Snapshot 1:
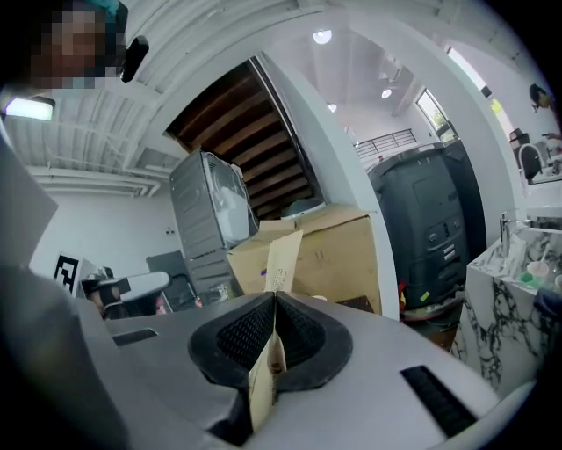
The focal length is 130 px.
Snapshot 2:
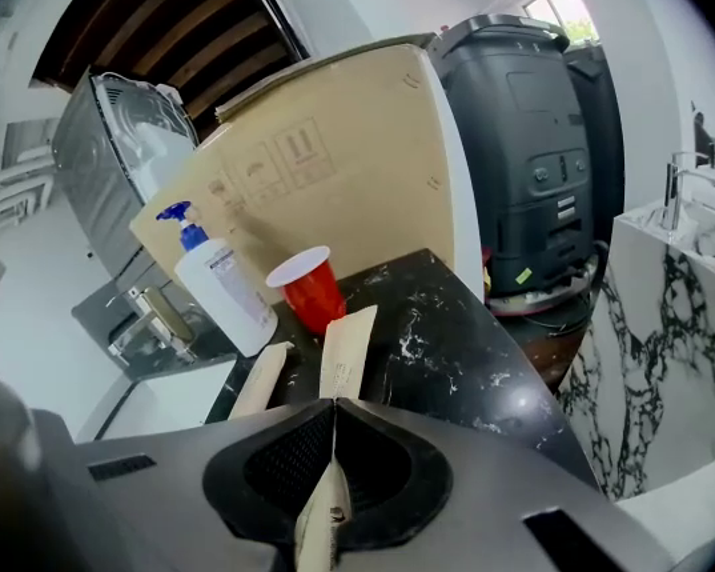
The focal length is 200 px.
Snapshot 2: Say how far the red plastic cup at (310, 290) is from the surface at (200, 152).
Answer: 8.9 inches
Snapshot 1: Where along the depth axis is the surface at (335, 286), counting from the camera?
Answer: 15.0 inches
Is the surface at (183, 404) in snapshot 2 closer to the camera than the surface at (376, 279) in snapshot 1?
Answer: yes
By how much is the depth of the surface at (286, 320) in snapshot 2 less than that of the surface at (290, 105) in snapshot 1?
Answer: 35.9 inches
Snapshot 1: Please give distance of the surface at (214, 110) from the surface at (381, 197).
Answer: 71.9 inches
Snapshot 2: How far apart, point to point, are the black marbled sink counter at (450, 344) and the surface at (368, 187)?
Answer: 7.8 inches
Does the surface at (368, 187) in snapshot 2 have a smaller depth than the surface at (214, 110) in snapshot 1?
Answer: yes
